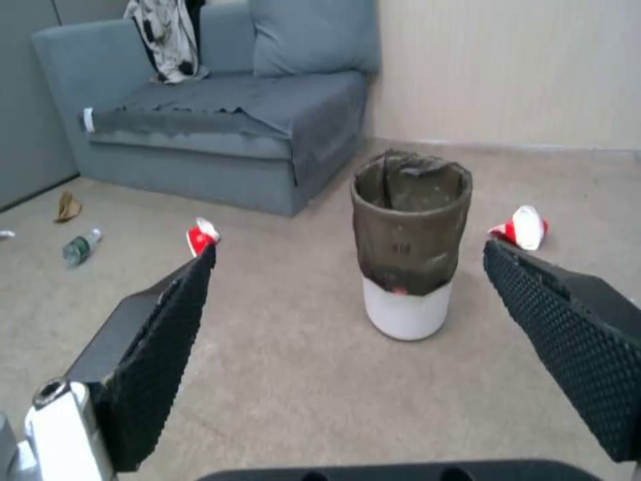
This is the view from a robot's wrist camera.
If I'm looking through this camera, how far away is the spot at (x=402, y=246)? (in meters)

0.660 m

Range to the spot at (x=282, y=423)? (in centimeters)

61.1 cm

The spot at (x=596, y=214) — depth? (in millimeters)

1063 mm

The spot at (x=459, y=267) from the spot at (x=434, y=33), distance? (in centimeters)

99.0 cm

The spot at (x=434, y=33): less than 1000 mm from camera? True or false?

false

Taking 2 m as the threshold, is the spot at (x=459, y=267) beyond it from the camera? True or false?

false

